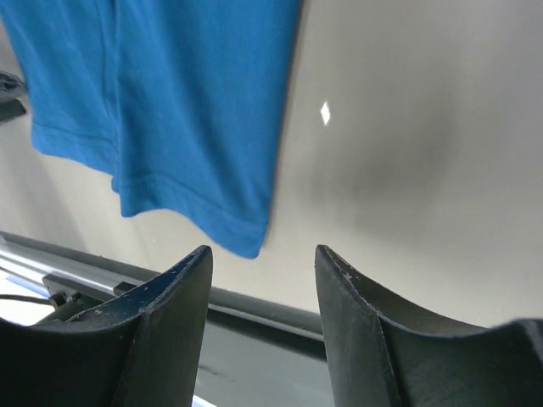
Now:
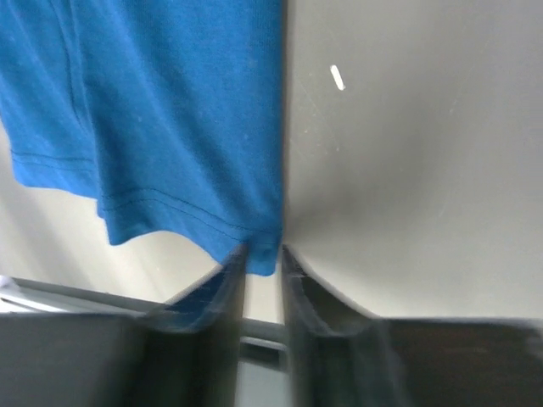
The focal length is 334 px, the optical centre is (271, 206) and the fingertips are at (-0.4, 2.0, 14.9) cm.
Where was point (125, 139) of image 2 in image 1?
[146, 130]
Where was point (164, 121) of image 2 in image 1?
[182, 121]
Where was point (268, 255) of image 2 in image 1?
[255, 242]
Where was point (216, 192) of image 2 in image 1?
[219, 185]
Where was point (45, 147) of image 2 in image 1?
[67, 123]
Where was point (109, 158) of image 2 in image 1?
[131, 144]
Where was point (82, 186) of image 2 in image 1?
[97, 161]
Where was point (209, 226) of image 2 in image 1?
[208, 211]
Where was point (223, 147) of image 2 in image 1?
[229, 151]
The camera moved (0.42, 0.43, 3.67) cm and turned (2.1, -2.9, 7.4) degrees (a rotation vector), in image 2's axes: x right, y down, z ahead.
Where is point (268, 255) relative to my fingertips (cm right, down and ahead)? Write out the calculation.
Same point in image 1: (255, 242)
Lens distortion: small
With the camera's turn undone = (255, 242) rotated by (-2.1, 2.9, -7.4) degrees = (277, 255)
Shift in x = 277 − 268 = 9 px, too small to triangulate
Estimated depth ≈ 15.2 cm
Right of the camera = (x − centre x) × depth ÷ focal length = (268 − 271) × 15.2 ÷ 334 = -0.1 cm
Down from the camera = (y − centre y) × depth ÷ focal length = (255 − 206) × 15.2 ÷ 334 = 2.2 cm
Offset = (right, down, depth) − fingertips = (-0.1, 2.2, 15.2) − (-0.4, 2.0, 14.9) = (0.3, 0.2, 0.3) cm
Would closing now pinch that exact spot? yes
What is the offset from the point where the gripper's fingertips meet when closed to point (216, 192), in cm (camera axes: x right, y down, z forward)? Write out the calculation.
Same point in image 1: (219, 185)
Lens distortion: small
With the camera's turn undone = (219, 185) rotated by (-2.1, 2.9, -7.4) degrees = (235, 203)
Shift in x = 235 − 216 = 19 px
Pixels from centre = 235 − 271 = -36 px
Depth = (focal length × move right − pixels from centre × move ahead) ÷ shift = (334 × 0.42 − (-36) × 3.67) ÷ 19 = (140.28 − (-132.12)) ÷ 19 = 272.4 ÷ 19 = 14.3 cm
Right of the camera = (x − centre x) × depth ÷ focal length = (216 − 271) × 14.3 ÷ 334 = -2.4 cm
Down from the camera = (y − centre y) × depth ÷ focal length = (192 − 206) × 14.3 ÷ 334 = -0.6 cm
Offset = (right, down, depth) − fingertips = (-2.4, -0.6, 14.3) − (-0.4, 2.0, 14.9) = (-2.0, -2.6, -0.6) cm
Would closing now pinch that exact spot? no
